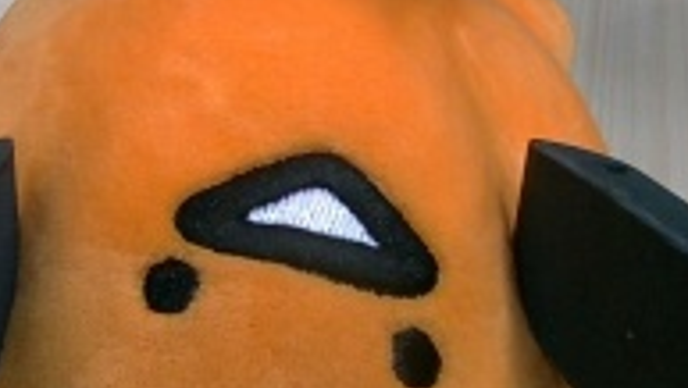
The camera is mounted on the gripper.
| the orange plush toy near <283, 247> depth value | 9 centimetres |
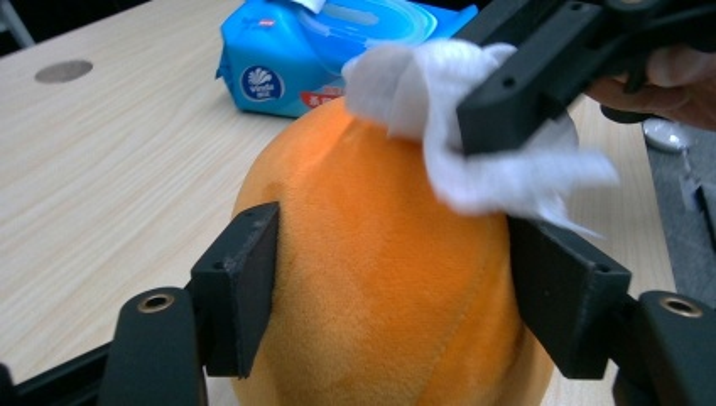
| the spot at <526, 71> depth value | 8 centimetres |
